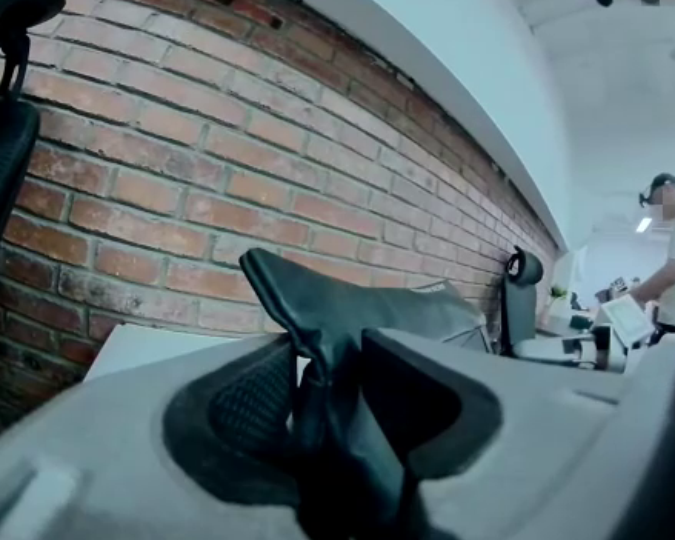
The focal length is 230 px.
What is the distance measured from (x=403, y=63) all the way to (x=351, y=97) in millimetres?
166

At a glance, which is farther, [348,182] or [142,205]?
[348,182]

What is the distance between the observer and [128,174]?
0.853 feet

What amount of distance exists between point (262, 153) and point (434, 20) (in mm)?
489

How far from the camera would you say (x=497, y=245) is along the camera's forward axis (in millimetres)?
933

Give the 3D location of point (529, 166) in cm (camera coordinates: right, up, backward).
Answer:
(78.5, 37.9, -72.2)

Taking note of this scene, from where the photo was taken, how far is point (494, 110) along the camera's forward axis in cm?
50.7

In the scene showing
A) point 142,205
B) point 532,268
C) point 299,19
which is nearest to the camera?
point 142,205

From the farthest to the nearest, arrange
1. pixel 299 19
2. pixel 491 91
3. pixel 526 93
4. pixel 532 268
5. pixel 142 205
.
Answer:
pixel 532 268 > pixel 526 93 > pixel 491 91 > pixel 299 19 > pixel 142 205

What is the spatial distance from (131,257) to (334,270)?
1.226 ft

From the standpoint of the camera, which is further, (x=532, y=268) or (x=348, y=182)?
(x=532, y=268)

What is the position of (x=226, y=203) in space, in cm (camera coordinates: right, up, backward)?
(-18.6, 10.6, -35.2)

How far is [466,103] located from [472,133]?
0.158 meters

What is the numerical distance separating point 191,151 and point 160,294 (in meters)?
0.240

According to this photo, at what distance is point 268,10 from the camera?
10.78 inches

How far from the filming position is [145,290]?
31.5 cm

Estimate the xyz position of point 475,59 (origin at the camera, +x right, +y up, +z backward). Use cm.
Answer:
(37.6, 53.1, -40.0)

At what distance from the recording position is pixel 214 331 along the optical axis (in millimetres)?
391

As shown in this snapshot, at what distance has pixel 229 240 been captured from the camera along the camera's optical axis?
14.58 inches

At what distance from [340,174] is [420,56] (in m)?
0.336

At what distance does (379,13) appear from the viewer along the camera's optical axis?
0.900ft

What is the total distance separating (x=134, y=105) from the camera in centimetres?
23.1

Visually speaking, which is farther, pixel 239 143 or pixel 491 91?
pixel 491 91
